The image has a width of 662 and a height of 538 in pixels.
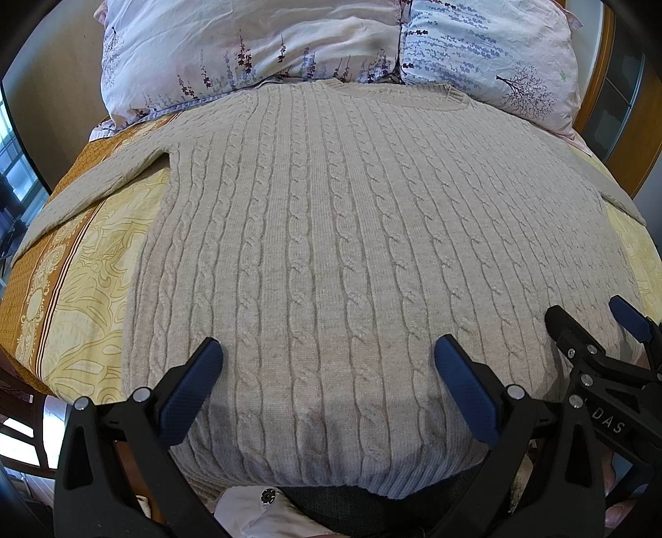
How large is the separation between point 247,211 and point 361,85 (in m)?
0.279

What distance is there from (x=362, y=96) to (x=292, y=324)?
28.8cm

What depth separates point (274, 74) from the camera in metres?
0.291

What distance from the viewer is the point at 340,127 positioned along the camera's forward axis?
0.690 ft

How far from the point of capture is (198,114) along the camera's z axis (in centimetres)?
24.2

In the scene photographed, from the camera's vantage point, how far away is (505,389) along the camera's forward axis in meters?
0.061

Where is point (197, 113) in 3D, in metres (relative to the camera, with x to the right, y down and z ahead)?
(-0.167, -0.198, 0.244)

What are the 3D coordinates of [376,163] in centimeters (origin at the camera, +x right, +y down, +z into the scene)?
(3.5, -8.0, 17.7)

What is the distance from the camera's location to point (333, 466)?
8.2 centimetres

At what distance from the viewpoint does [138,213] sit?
0.160 metres

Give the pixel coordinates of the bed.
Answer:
(83, 269)

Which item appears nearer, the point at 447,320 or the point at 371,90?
the point at 447,320

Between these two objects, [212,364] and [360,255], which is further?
[360,255]

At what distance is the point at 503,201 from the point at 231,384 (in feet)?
0.706

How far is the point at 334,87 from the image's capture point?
10.83 inches

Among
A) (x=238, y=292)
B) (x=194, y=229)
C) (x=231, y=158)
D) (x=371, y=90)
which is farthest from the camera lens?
(x=371, y=90)

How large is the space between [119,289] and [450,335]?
0.639ft

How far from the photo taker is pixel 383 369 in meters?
0.101
